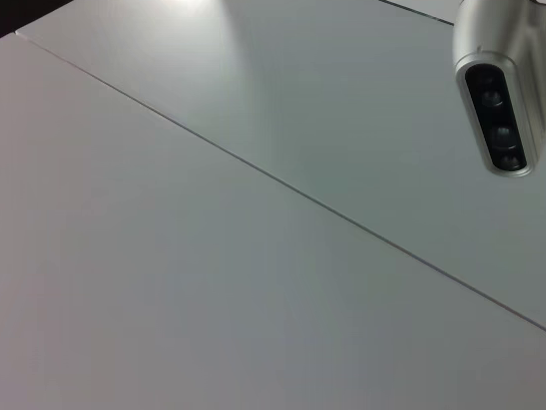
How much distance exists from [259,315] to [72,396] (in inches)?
6.52

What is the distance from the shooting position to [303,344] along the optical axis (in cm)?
52.2

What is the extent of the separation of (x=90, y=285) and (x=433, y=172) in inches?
14.13

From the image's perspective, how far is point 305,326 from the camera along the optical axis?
1.750ft

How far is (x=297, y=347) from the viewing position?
1.710 feet

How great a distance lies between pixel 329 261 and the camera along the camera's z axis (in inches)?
22.66

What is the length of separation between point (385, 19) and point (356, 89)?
0.151 m

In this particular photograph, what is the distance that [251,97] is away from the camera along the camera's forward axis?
28.71 inches

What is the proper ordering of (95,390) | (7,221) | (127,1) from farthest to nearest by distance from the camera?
(127,1)
(7,221)
(95,390)

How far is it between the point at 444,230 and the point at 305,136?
7.39 inches

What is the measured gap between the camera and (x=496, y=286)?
1.804 feet

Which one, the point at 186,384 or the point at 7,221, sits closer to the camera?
the point at 186,384

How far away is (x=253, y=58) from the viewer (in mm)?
779

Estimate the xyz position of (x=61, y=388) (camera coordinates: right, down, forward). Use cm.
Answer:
(-17.2, 15.0, 50.5)

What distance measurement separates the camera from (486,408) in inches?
18.98

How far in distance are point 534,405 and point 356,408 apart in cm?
13.9

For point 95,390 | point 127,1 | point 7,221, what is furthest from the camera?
point 127,1

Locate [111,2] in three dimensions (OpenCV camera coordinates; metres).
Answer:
(-0.230, -0.290, 0.876)

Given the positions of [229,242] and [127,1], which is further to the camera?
[127,1]

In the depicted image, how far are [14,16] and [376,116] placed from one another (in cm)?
140.4

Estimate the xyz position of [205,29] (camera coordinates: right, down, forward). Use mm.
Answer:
(-90, -237, 823)

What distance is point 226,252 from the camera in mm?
586
